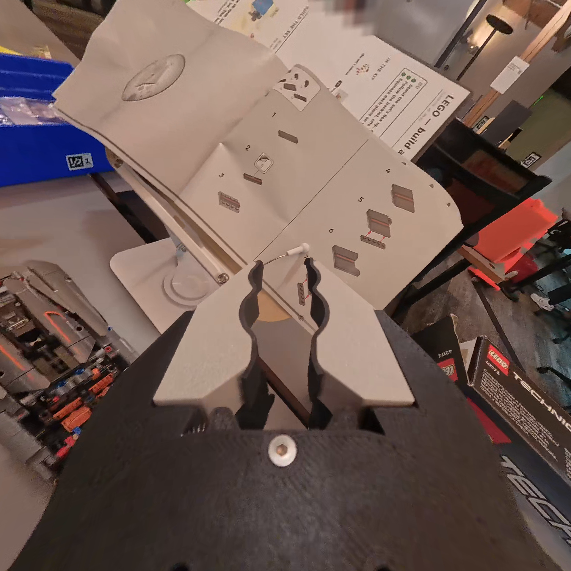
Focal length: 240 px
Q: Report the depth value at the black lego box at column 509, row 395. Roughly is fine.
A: 18 cm or so.
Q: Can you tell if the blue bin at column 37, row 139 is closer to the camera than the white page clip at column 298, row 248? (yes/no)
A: no
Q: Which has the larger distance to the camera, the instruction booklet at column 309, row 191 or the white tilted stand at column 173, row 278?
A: The white tilted stand lies farther out.
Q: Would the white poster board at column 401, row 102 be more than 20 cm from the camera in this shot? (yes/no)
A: yes
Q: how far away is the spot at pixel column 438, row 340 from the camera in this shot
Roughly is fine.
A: Depth: 22 cm.
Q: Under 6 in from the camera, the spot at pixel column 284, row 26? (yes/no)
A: no
